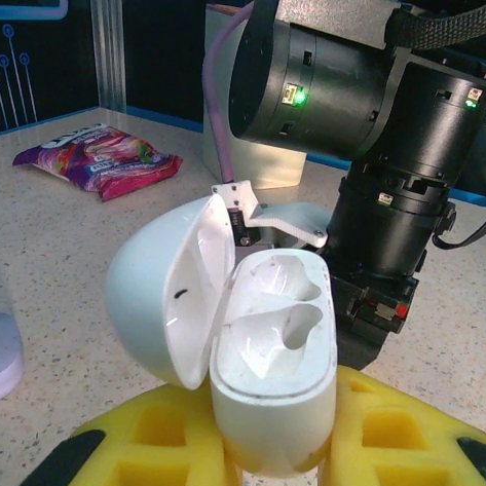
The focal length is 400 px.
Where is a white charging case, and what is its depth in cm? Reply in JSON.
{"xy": [188, 312], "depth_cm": 6.5}
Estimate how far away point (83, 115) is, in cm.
68.9
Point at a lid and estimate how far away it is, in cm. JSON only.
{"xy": [167, 274], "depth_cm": 5.9}
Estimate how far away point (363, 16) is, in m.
0.16
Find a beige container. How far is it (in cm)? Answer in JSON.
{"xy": [270, 166], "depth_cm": 52.2}
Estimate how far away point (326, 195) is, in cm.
55.1
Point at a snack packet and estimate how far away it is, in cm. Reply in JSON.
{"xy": [104, 159], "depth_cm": 46.7}
